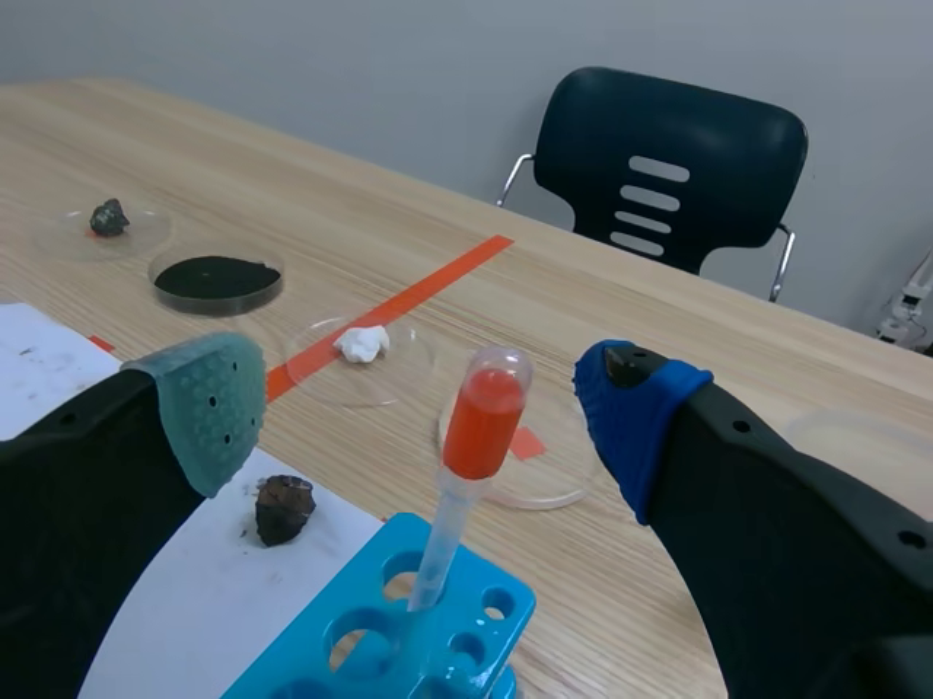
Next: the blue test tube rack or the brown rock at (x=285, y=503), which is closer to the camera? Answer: The blue test tube rack
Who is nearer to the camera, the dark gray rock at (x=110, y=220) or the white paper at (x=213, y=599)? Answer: The white paper
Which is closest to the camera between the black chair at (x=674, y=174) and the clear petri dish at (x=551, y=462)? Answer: The clear petri dish
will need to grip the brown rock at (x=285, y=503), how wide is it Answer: Approx. 23mm
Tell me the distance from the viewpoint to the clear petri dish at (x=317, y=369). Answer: Approx. 341mm
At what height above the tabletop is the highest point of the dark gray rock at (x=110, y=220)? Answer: Approx. 22mm
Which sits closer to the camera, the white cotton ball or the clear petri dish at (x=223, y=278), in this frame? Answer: The white cotton ball
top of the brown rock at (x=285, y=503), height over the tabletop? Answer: Approx. 20mm
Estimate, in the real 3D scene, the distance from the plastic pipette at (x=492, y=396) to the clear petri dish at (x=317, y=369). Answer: Approx. 260mm
